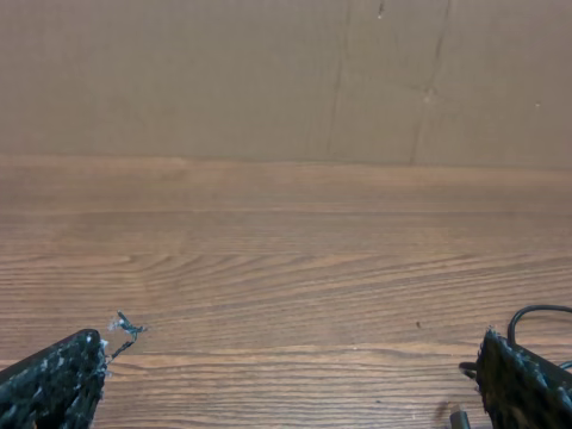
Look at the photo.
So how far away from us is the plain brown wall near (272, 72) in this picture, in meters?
0.563
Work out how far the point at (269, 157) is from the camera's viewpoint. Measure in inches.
24.7
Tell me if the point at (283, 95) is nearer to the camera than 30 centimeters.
Nope
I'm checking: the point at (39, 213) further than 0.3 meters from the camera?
Yep
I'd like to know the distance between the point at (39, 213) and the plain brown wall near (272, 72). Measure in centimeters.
35.2
